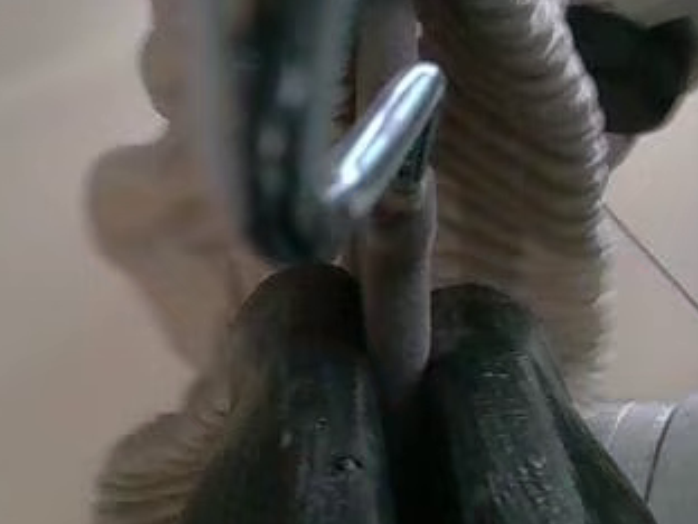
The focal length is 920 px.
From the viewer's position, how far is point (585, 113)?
0.14 meters

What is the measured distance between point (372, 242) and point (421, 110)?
13mm

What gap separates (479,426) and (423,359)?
0.033 ft

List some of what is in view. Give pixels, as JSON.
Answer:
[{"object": "metal hanger hook", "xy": [376, 139]}]

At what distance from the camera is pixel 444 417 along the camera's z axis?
73mm

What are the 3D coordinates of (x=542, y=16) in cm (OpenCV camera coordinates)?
(2.7, -3.4, 12.8)

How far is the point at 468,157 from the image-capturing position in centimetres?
14.2

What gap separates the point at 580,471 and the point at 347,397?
1.8 centimetres

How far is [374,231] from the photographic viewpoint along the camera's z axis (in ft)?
0.27

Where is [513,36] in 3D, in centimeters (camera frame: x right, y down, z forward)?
(2.2, -3.1, 12.6)

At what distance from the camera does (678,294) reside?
93.8 centimetres

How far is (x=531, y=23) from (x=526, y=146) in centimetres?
2.2

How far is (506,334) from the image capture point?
79 millimetres

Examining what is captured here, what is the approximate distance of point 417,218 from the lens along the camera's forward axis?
0.08 m

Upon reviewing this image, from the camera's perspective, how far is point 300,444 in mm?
67
